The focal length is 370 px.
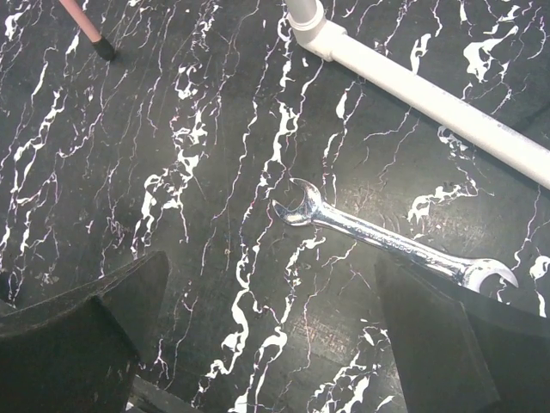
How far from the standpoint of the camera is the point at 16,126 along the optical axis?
0.50 metres

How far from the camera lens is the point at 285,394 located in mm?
356

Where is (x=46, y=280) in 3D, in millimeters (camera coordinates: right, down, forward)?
(-282, 91, 457)

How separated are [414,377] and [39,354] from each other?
0.330 feet

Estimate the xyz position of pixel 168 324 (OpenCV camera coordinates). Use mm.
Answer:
(-116, 128, 401)

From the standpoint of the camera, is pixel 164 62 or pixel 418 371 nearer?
pixel 418 371

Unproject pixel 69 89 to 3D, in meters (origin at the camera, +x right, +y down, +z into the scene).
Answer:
(-0.268, -0.153, 0.483)

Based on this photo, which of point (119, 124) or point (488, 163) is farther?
point (119, 124)

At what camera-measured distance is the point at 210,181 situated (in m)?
0.41

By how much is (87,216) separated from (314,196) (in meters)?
0.28

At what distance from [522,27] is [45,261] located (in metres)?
0.57

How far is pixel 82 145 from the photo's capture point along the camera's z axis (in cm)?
46.5

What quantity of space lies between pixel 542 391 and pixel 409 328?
0.06 m

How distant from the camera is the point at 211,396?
377 mm

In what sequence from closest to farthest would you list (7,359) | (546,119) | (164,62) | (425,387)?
(7,359)
(425,387)
(546,119)
(164,62)

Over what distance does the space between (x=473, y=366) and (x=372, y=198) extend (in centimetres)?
28.4

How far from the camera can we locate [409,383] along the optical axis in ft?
0.38

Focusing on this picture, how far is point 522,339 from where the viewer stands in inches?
2.57

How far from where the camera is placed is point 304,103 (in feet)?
1.27

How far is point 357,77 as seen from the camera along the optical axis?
0.37 m

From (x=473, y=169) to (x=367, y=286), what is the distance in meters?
0.14

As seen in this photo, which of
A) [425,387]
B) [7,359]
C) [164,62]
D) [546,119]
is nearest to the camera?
[7,359]
